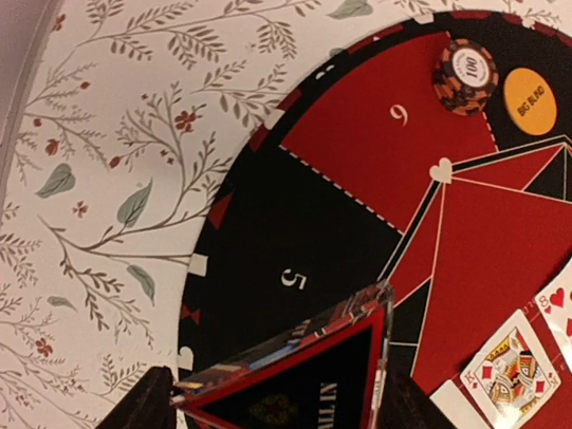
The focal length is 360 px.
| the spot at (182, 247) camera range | 201 millimetres. |
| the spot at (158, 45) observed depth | 207 millimetres. |
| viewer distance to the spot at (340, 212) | 202 millimetres. |
